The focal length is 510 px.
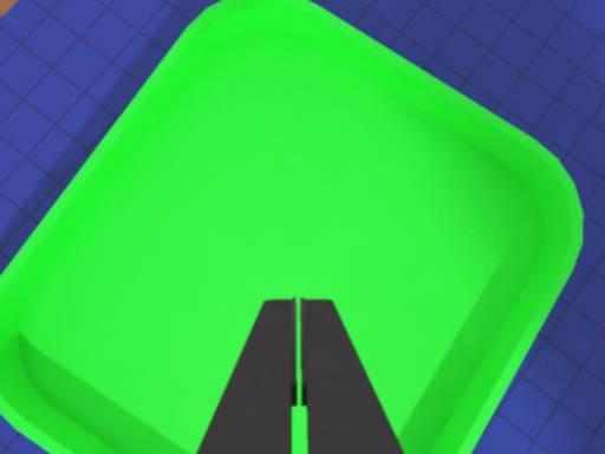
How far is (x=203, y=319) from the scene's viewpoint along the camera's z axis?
295 mm

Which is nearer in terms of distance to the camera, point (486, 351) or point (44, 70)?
point (486, 351)

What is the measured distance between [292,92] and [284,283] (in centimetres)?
11.7

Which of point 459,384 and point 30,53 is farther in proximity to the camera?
point 30,53

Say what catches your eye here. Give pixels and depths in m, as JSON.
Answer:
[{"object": "tray", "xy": [285, 208], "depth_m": 0.306}]

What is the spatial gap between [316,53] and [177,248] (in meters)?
0.147

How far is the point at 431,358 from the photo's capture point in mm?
296

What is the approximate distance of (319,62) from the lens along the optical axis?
1.054 feet

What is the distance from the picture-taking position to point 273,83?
318 mm

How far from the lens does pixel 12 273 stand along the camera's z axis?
0.869ft

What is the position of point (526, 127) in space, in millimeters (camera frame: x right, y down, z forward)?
(140, -63, 323)

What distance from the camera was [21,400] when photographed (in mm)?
267

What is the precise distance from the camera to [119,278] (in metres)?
0.297

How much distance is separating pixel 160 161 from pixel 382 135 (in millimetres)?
135

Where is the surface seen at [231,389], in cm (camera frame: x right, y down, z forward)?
(-1.4, 3.2, 10.1)

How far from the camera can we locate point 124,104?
31.6 centimetres

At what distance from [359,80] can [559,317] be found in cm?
18.6
